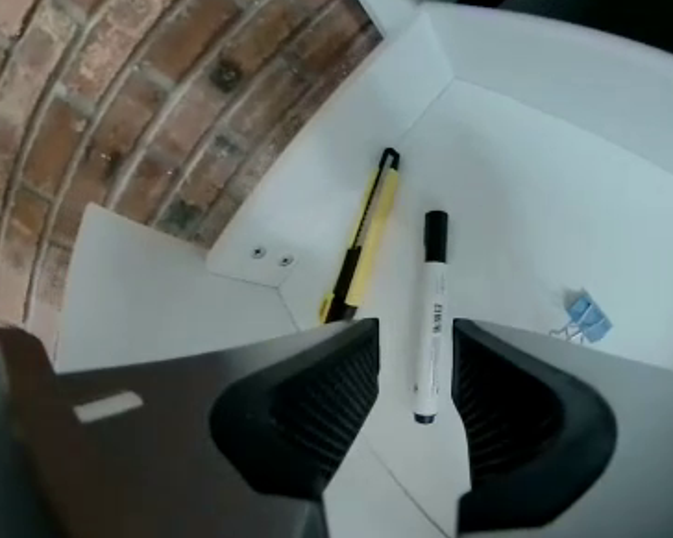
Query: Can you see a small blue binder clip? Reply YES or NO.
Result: YES
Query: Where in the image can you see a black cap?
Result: <437, 235>
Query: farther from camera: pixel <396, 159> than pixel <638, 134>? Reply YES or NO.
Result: YES
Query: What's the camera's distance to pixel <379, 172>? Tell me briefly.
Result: Roughly 22.8 centimetres.
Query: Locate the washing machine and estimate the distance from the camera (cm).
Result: I don't see the washing machine anywhere in the frame.
